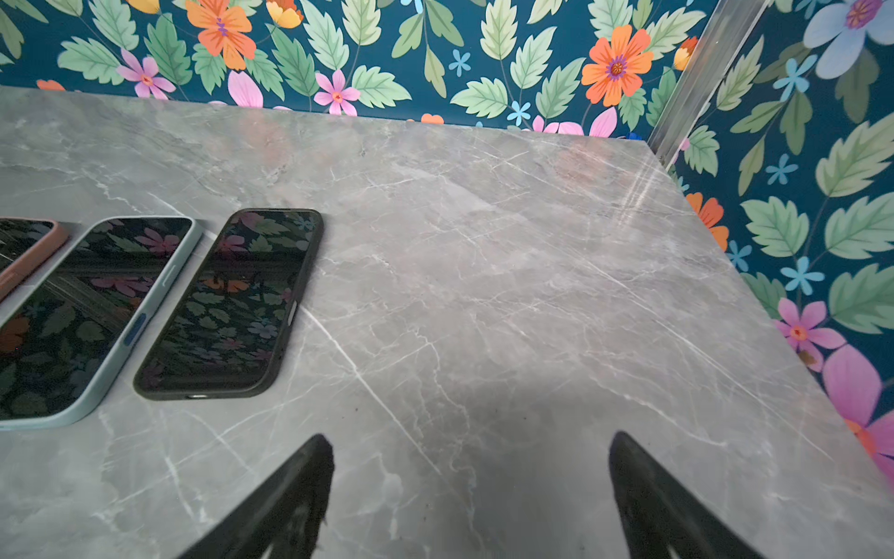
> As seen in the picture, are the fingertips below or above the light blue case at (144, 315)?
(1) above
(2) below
2
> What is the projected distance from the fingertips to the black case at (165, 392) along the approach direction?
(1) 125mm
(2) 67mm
2
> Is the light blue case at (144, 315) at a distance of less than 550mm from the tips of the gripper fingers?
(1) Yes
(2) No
1
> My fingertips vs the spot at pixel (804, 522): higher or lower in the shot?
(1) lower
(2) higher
2
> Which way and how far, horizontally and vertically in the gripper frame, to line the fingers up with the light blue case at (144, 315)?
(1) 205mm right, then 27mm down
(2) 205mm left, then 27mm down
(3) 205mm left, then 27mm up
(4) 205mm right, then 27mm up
2
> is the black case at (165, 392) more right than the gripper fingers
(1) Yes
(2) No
2
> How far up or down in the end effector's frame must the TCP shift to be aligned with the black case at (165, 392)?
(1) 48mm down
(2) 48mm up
1
